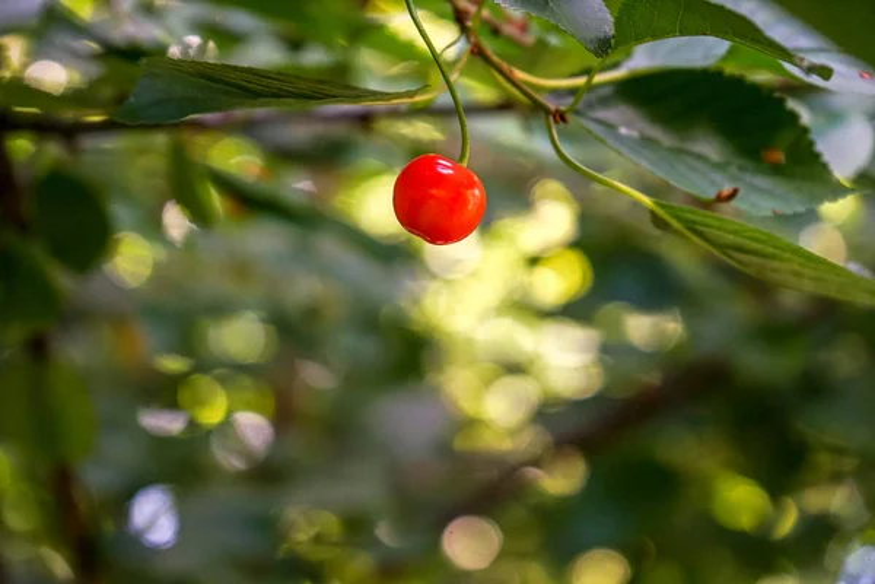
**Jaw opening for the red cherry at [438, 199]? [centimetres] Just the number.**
1.9

